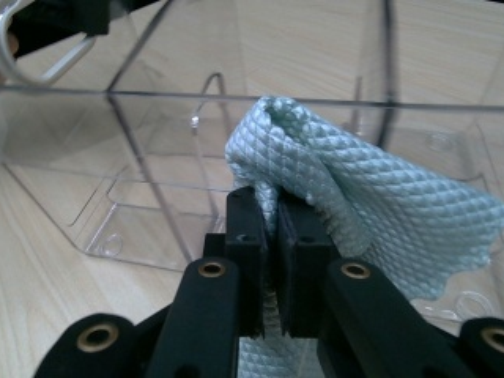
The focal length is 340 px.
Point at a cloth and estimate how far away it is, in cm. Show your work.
Location: (369, 189)
Edge pixels: (231, 138), (485, 264)
Span in pixels = √((485 - 231)² + (264 - 138)²) = 284 px
Real span ≈ 8.0 cm
Distance = focal length · real span / span in pixels = 340 · 8.0 / 284 = 9.6 cm
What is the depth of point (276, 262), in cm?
8.7
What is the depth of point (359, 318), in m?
0.06
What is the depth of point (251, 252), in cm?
7.5
